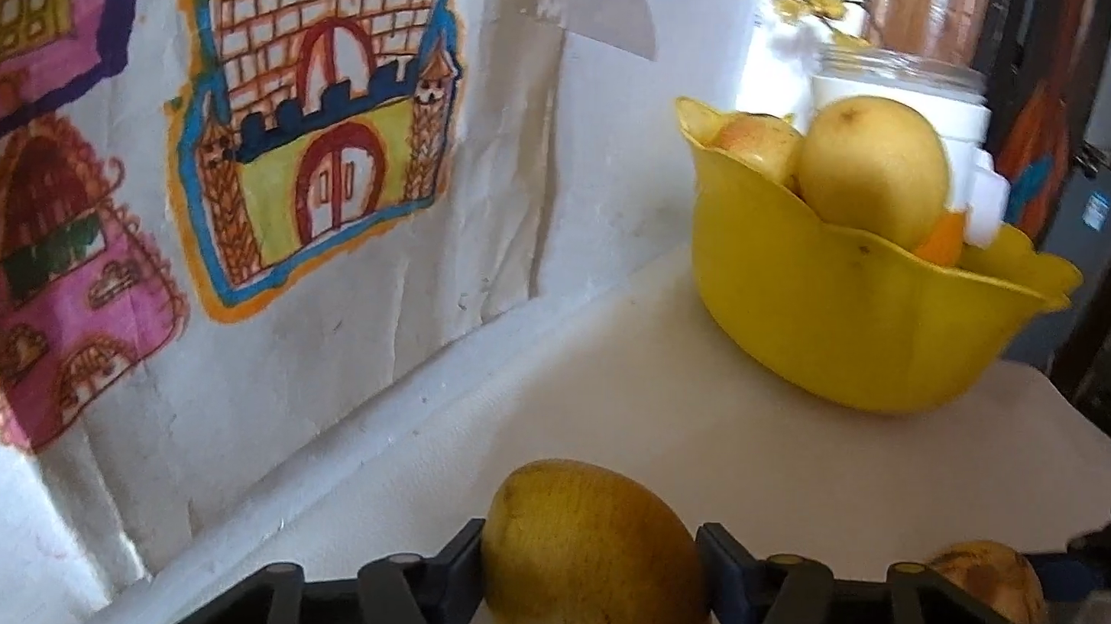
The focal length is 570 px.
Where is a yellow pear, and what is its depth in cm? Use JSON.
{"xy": [595, 593], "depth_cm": 10.5}
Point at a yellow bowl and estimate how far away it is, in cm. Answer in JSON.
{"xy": [876, 328], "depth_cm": 19.3}
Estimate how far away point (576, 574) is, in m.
0.106
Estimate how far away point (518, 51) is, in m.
0.148
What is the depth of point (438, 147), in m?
0.141
